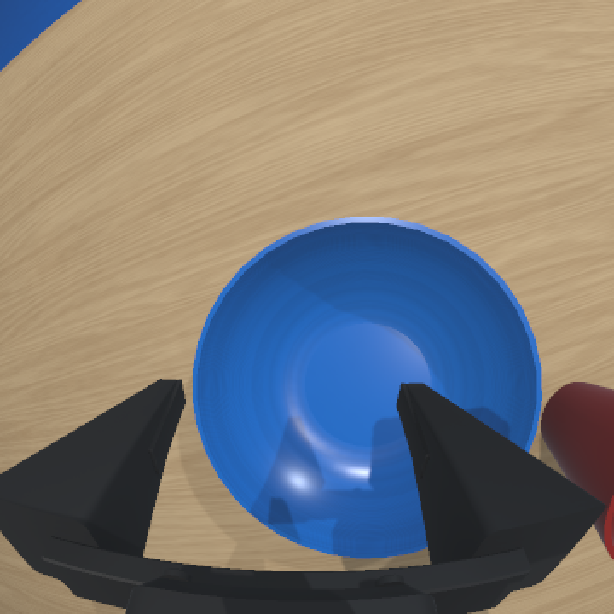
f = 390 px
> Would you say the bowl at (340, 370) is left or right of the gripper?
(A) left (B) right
B
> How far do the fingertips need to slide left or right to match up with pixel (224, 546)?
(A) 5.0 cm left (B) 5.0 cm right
A
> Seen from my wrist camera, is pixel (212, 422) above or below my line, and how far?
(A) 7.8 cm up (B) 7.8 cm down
B
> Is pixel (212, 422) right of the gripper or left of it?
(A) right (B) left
B
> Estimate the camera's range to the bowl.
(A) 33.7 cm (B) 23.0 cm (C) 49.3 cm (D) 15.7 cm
B
